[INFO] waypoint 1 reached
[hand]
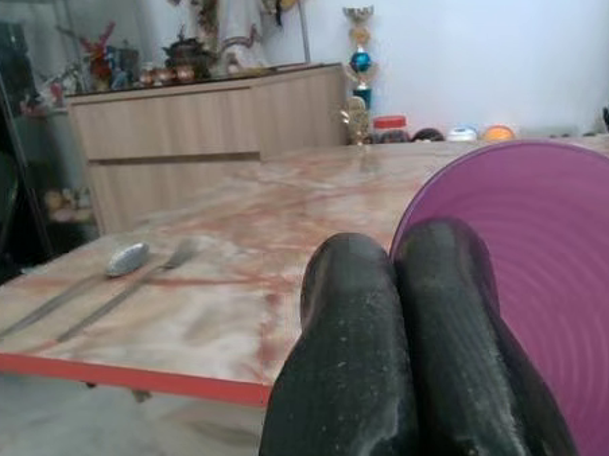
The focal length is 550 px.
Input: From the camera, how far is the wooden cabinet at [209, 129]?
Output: roughly 1.320 metres
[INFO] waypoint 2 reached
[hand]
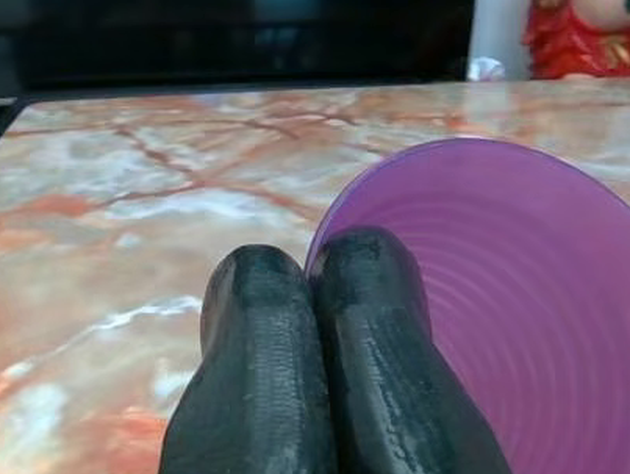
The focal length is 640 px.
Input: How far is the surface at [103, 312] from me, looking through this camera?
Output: roughly 0.347 metres
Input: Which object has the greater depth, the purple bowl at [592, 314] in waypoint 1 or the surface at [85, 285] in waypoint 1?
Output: the surface at [85, 285] in waypoint 1
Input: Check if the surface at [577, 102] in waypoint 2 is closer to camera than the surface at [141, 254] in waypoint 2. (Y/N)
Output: N
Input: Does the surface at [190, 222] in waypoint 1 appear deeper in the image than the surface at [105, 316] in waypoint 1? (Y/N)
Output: Y
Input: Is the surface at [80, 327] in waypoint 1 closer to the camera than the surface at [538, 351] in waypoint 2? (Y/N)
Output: N
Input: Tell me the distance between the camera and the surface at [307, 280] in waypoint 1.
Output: roughly 0.103 metres
